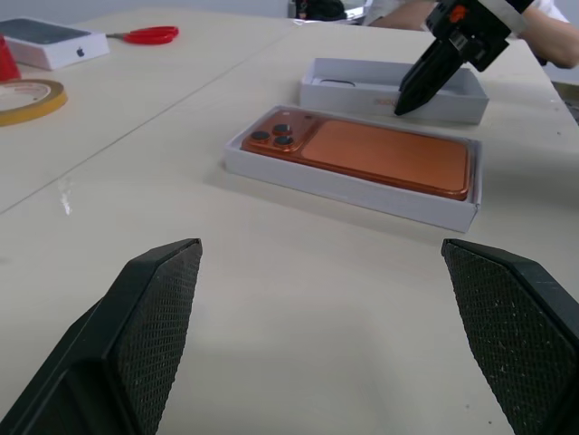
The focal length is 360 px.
Q: how far between the white box @ (x=343, y=186) and the spot at (x=324, y=217)
Use cm.
A: 2.6cm
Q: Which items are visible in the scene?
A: An orange phone in an open box, other white boxes, a roll of yellow tape, red-handled scissors, part of a red object, a second robotic gripper and part of a person are visible around a pale table.
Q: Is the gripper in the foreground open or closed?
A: The gripper in the foreground is open, with its two jaws set well apart.
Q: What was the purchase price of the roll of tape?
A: The photo cannot show that.
